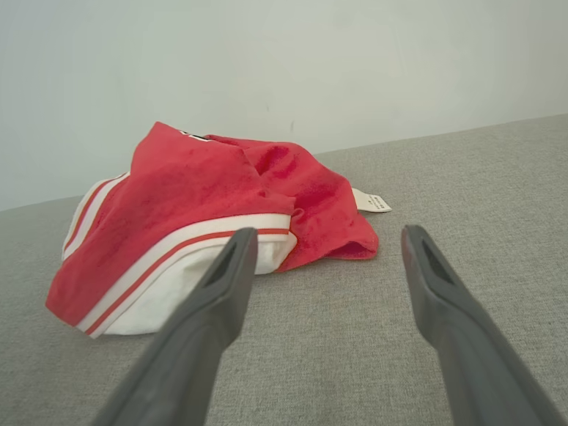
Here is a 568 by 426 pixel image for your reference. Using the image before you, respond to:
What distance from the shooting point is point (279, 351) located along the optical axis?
0.691 feet

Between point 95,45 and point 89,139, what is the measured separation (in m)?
0.171

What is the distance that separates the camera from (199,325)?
0.078 metres

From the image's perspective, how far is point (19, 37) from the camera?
661 mm

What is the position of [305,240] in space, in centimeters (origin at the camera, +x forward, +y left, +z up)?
(27.0, -1.7, -2.0)

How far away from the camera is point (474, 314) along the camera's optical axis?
0.230 ft

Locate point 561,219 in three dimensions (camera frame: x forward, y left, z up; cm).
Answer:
(23.2, -20.2, -0.4)

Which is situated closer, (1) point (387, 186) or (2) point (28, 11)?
(1) point (387, 186)

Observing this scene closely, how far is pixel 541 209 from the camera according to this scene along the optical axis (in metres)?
0.245

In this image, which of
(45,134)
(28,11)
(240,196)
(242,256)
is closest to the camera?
(242,256)

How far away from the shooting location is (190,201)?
9.57 inches

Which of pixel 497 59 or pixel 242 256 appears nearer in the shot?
pixel 242 256

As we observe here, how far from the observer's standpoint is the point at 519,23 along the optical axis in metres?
0.495

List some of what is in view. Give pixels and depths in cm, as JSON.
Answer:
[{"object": "garment", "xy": [187, 229], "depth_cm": 23.5}]

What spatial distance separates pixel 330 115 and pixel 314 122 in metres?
0.031

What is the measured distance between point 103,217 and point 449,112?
1.758 ft

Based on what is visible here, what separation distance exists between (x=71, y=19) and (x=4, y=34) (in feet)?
0.428

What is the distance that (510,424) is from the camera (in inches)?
1.96
